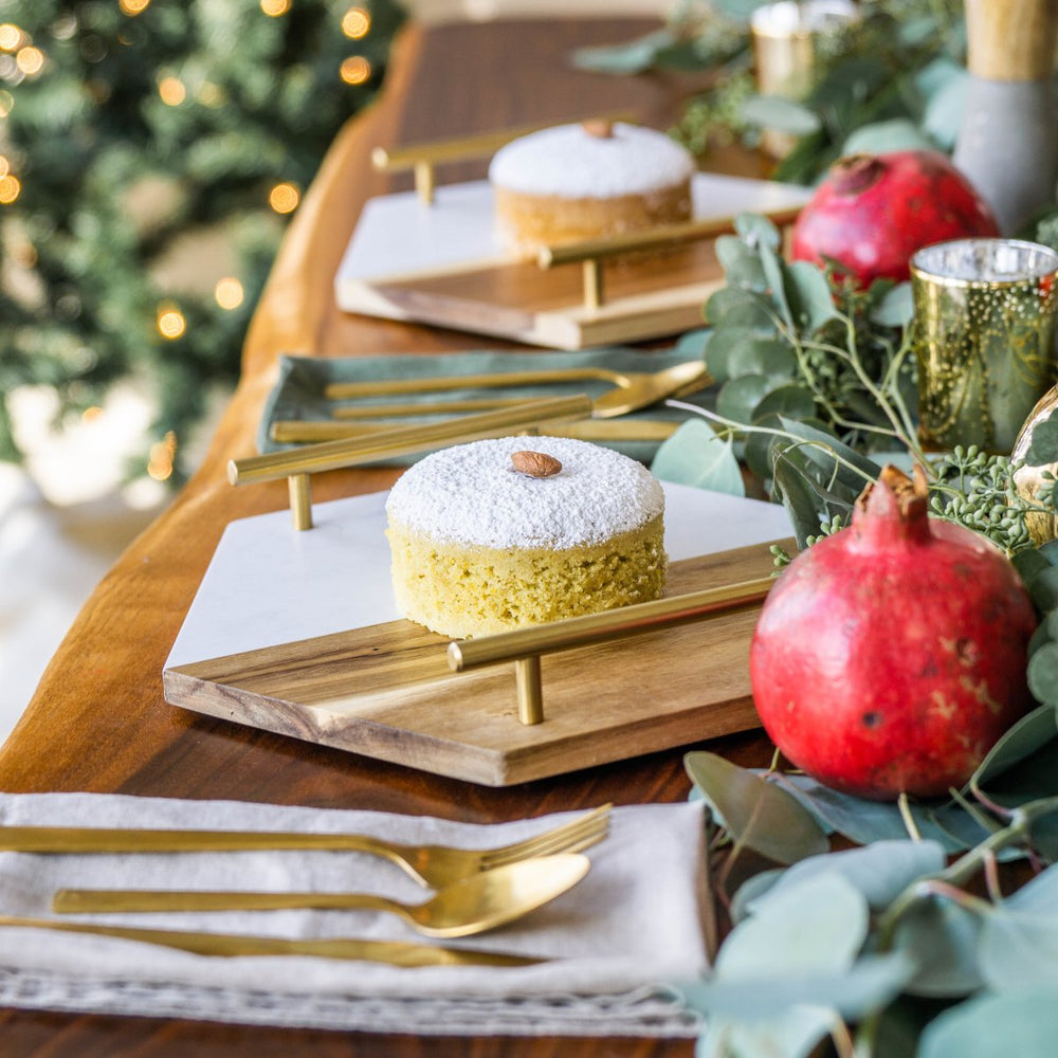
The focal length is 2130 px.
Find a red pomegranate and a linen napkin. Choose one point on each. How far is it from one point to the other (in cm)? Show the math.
Red pomegranate: at (893, 651), depth ≈ 69.8 cm
Linen napkin: at (324, 370), depth ≈ 113.4 cm
Difference in the image plane ≈ 26.0 cm
Depth difference = 113.4 − 69.8 = 43.6 cm
Straight-line distance = √(difference in the image plane² + depth difference²) = √(26.0² + 43.6²) = 50.8 cm
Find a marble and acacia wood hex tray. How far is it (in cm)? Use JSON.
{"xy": [400, 678], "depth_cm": 82.0}
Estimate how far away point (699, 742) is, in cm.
79.5
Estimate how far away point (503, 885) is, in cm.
70.2
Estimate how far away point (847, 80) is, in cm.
141.1
